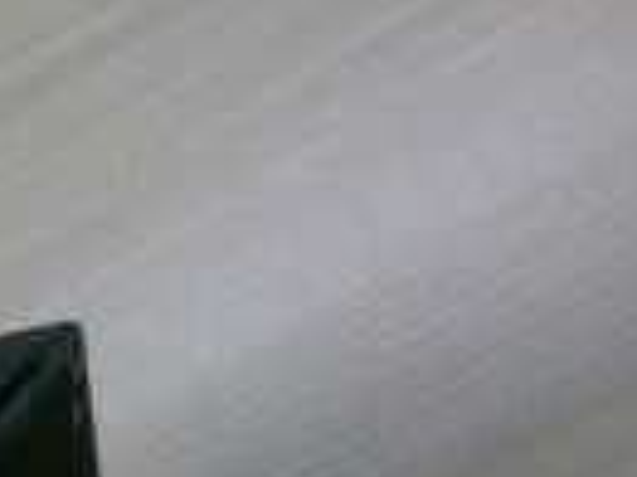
How far is the spot at pixel (590,352) from where the picture was taken, in inches? -> Looks like 5 in.
Which is the more faraway one, the spot at pixel (80,46) or the spot at pixel (624,362)? -> I'd go with the spot at pixel (80,46).
Could you check which is nearer to the camera, the spot at pixel (595,406) or the spot at pixel (464,104)? -> The closer one is the spot at pixel (595,406).
how far away is the spot at pixel (318,2) from the camera in this shot
Give it in inches. -> Close to 7 in.
Need depth of the spot at pixel (303,372) from the camera. Give it in inches. -> I'd say 6 in.
